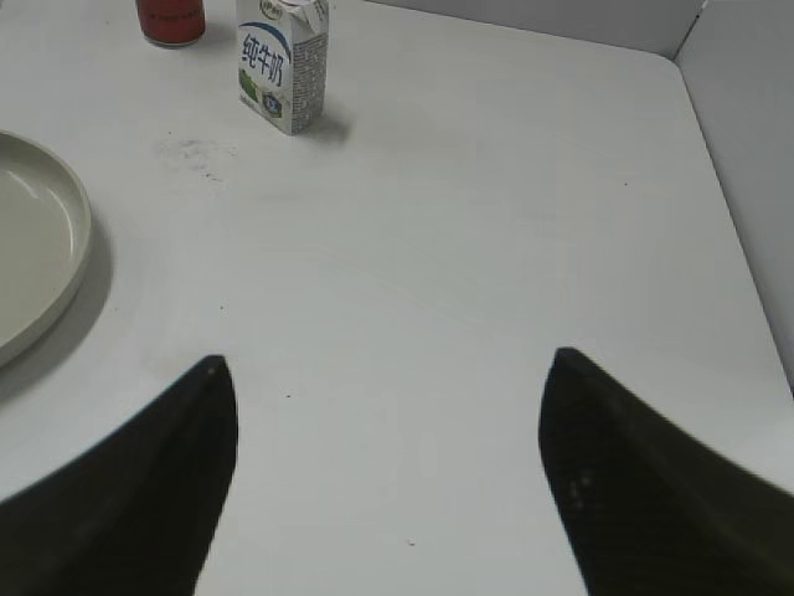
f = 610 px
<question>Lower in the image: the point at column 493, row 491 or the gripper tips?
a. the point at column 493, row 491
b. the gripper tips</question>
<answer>a. the point at column 493, row 491</answer>
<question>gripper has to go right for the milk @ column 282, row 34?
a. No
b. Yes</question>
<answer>a. No</answer>
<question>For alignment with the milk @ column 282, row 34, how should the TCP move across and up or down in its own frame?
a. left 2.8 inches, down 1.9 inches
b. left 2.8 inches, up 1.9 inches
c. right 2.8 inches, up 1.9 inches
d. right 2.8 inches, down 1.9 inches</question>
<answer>b. left 2.8 inches, up 1.9 inches</answer>
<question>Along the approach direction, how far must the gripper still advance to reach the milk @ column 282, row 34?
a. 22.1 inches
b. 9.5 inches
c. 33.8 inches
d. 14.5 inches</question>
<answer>d. 14.5 inches</answer>
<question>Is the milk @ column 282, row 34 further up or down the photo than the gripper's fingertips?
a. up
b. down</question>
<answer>a. up</answer>
